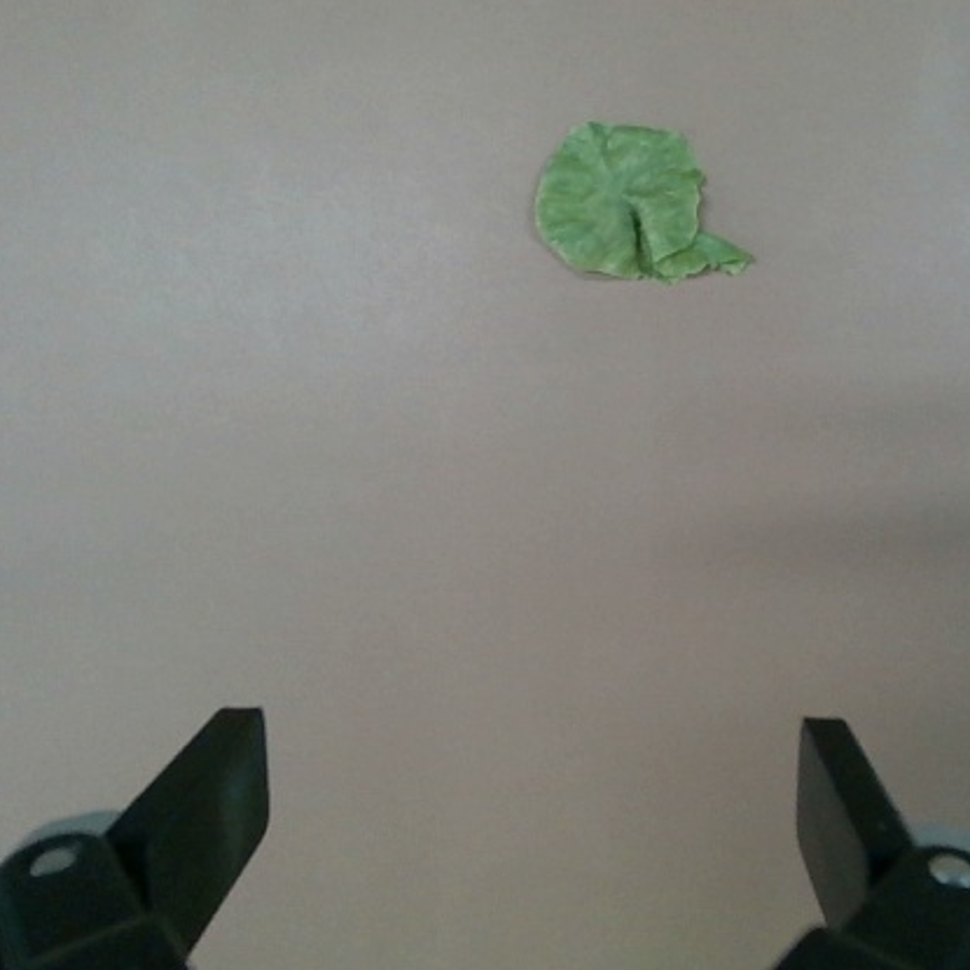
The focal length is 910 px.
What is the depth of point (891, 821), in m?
0.12
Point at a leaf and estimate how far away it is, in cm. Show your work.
Location: (618, 188)
Opposite edges: (639, 276), (653, 130)
Span in the image = sqrt((653 - 639)**2 + (276 - 130)**2) = 147 px
Physical span ~ 9.9 cm
Depth = focal length * physical span / span in the image = 910 * 9.9 / 147 = 61.3 cm
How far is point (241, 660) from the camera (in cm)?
65.9
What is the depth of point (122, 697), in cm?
66.2
